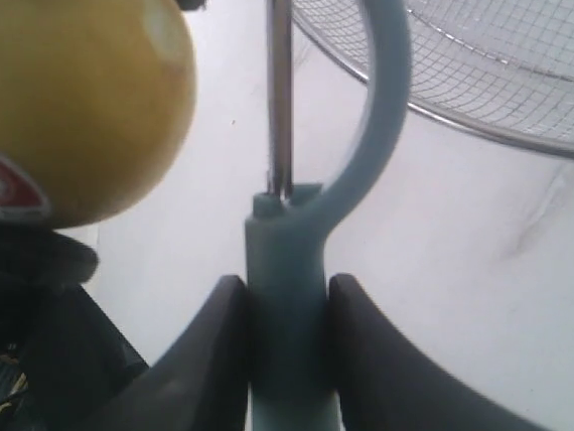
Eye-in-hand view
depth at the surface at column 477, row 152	27 cm
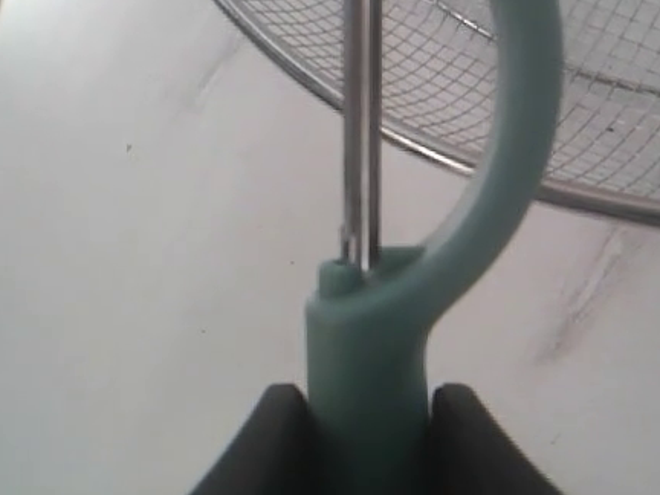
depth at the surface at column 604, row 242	24 cm
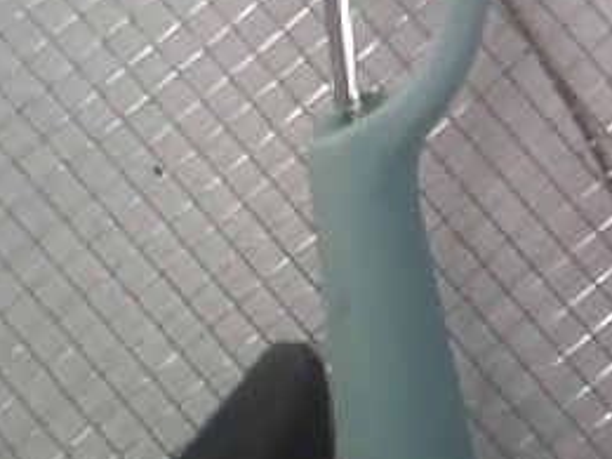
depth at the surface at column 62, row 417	21 cm
